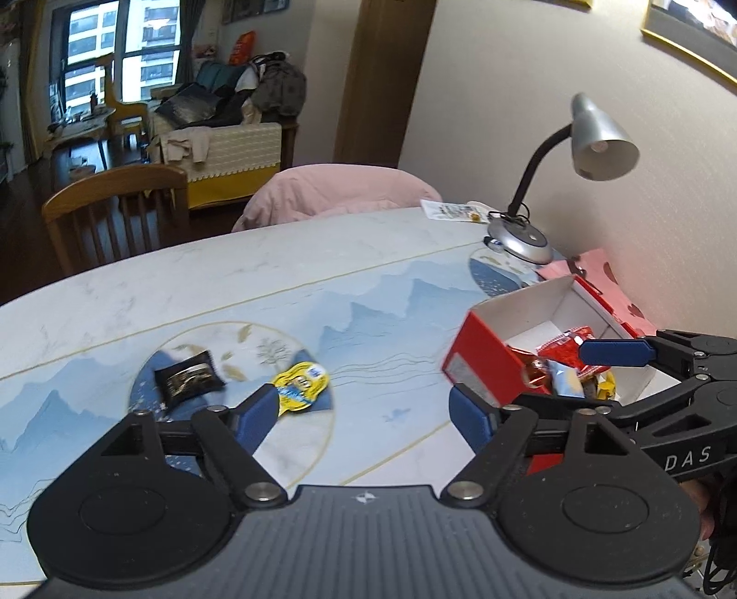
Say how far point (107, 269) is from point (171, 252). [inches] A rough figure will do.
5 in
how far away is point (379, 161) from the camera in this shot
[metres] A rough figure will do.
2.46 m
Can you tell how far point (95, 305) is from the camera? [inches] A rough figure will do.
16 in
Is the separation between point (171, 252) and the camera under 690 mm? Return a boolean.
true
